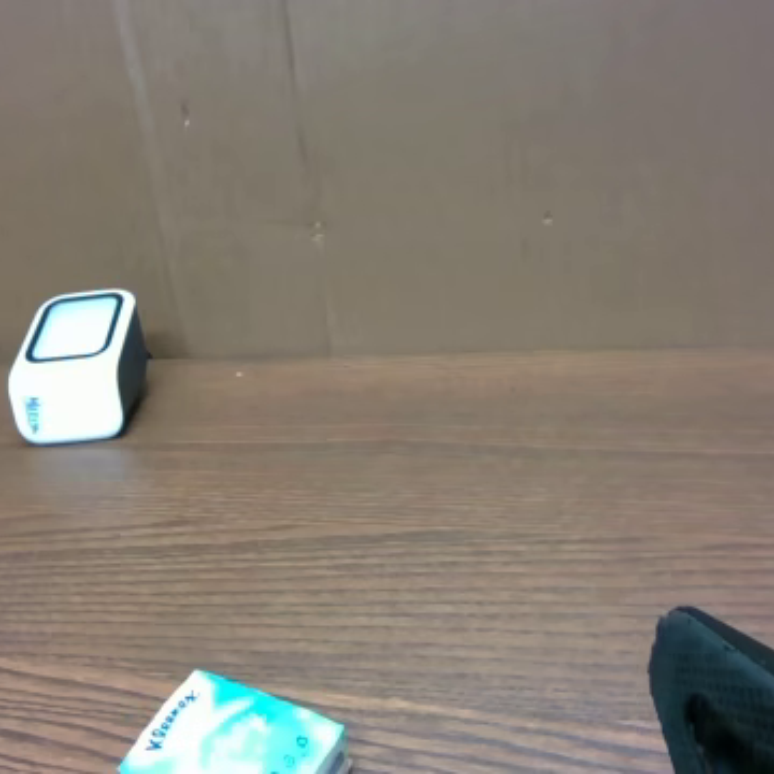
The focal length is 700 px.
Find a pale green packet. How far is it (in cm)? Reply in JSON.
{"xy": [224, 729], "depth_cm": 26.5}
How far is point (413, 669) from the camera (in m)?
0.316
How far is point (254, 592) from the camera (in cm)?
37.6
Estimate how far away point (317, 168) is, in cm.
58.5
